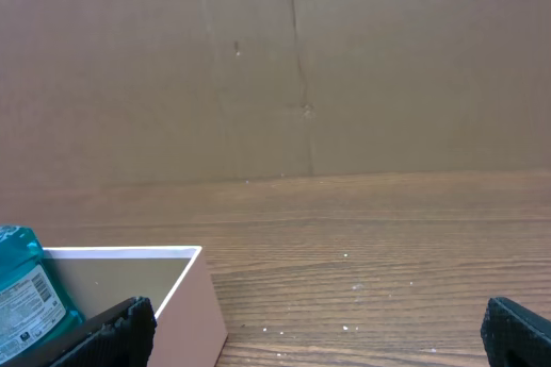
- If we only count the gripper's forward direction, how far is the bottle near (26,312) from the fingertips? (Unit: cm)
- 13.8 cm more.
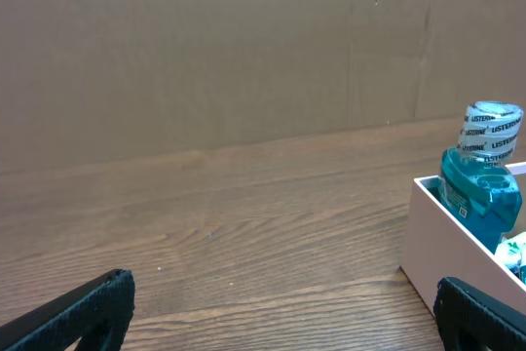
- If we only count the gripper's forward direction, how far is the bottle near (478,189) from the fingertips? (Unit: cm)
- 10.9 cm more.
